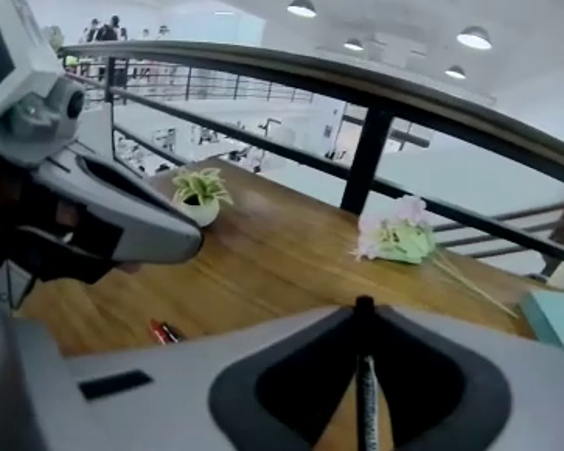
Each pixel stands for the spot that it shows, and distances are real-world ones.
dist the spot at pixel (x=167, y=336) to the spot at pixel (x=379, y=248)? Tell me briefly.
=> Straight line: 291 millimetres.
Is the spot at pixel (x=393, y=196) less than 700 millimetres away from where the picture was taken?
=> yes
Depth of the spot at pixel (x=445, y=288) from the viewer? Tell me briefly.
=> 306 millimetres or so.
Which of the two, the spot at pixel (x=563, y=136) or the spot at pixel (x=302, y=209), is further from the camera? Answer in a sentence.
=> That would be the spot at pixel (x=563, y=136).
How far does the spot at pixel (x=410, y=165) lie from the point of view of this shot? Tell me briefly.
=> About 1683 millimetres from the camera.
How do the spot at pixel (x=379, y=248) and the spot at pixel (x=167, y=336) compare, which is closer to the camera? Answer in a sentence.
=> The closer one is the spot at pixel (x=167, y=336).
